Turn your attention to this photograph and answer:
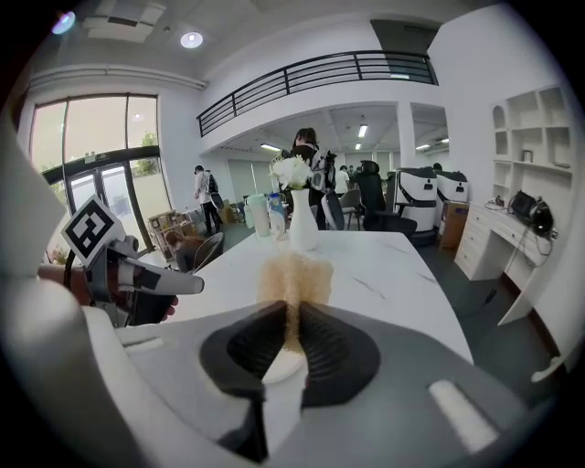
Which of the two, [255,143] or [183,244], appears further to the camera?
[255,143]

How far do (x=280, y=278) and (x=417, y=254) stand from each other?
1.559 ft

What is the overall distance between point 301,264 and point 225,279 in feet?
1.138

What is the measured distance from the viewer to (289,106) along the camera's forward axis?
230.7 cm

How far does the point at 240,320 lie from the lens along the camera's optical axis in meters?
0.069

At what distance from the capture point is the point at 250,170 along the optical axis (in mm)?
5326

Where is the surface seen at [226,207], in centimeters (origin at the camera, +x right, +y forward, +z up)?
(-227.6, 438.7, 89.0)

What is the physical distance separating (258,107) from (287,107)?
749 millimetres

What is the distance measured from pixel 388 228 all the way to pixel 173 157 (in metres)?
5.091

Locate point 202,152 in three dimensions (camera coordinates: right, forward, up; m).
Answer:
(-2.817, 3.468, 2.523)

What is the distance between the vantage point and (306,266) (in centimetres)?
12.3

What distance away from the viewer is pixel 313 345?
3.06 inches

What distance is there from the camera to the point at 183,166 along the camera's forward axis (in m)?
3.157

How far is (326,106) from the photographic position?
6.919 feet

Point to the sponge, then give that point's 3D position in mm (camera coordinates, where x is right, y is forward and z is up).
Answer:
(294,280), at (2, 117, -41)

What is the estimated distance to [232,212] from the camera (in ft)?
15.288

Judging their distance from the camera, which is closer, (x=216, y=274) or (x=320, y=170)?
(x=216, y=274)

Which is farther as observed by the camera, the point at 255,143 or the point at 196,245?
the point at 255,143
